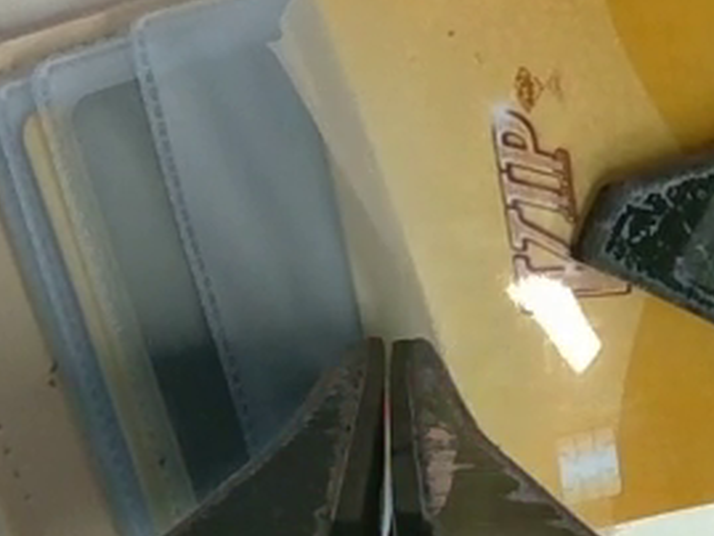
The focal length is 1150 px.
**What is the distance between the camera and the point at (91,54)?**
132 millimeters

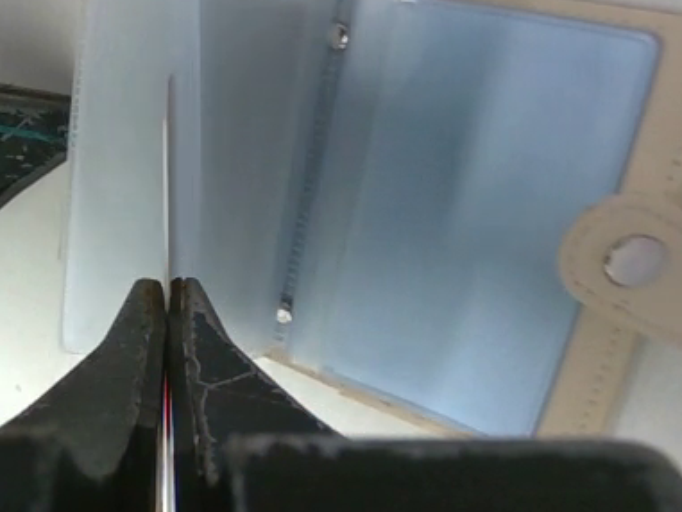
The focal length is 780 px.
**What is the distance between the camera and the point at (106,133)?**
213 millimeters

